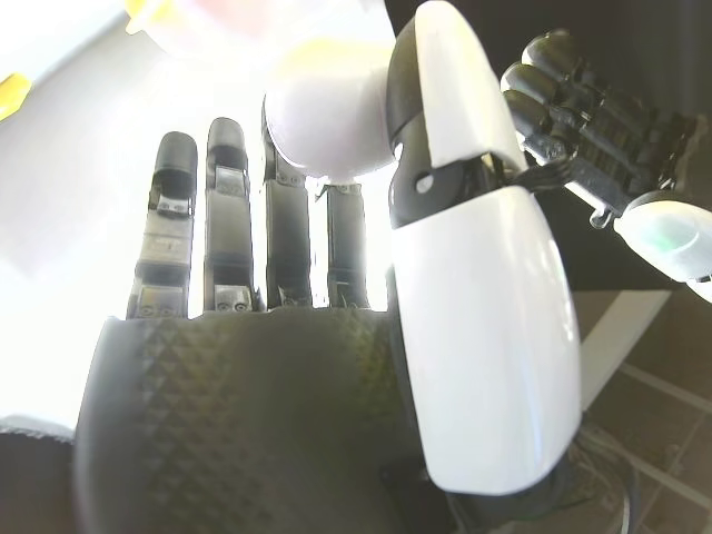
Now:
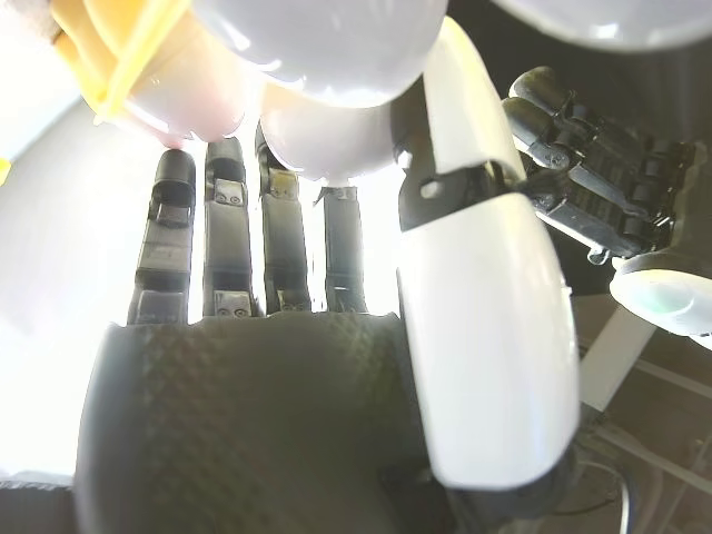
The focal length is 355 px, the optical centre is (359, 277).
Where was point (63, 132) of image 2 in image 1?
[82, 78]
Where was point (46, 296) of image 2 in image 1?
[51, 243]
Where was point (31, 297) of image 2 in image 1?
[36, 243]
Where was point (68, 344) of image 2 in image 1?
[69, 294]
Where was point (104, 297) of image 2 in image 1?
[108, 250]
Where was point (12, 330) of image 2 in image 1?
[15, 275]
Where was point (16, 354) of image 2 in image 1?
[16, 300]
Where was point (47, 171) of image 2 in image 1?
[62, 116]
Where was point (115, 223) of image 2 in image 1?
[126, 174]
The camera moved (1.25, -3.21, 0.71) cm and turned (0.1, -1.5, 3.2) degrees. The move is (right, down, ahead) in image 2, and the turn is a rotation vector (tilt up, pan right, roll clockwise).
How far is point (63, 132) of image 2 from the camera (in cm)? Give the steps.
Same point in image 1: (82, 78)
Lens distortion: too large to triangulate
Depth by eye ≈ 27.8 cm
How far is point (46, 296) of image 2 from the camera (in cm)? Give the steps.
Same point in image 1: (51, 243)
Lens distortion: too large to triangulate
Depth by eye ≈ 30.8 cm
